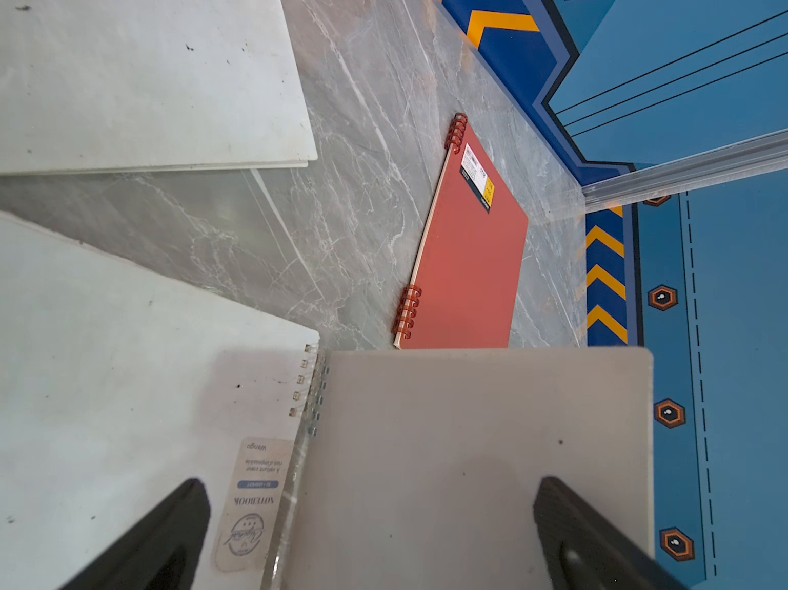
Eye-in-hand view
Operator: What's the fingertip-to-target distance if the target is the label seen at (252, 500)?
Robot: 136 mm.
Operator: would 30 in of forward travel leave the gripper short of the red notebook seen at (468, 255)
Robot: No.
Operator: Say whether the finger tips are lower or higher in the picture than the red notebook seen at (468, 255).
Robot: Lower.
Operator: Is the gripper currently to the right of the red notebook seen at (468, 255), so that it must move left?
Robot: No.
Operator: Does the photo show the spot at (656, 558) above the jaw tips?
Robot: No.
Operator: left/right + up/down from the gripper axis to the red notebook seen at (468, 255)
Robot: Right: 103 mm, down: 38 mm.
